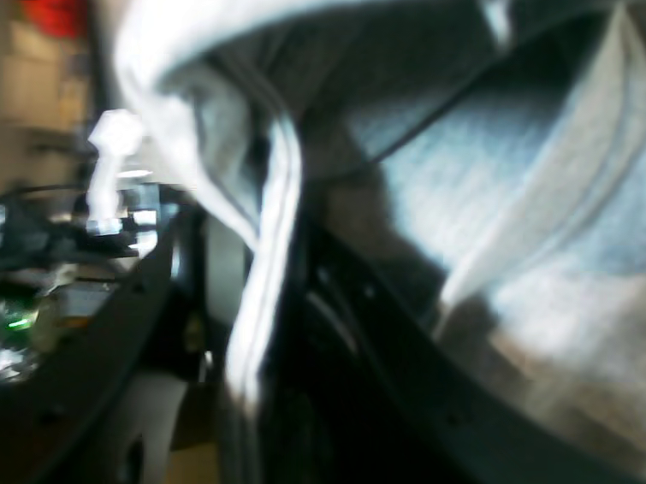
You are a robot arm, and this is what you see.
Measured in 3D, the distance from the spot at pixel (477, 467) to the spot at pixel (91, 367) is 0.05 meters.
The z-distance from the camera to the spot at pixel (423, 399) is 0.06 meters.
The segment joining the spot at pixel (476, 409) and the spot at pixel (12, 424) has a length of 0.06 meters.
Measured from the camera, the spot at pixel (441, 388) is 0.06 meters away.
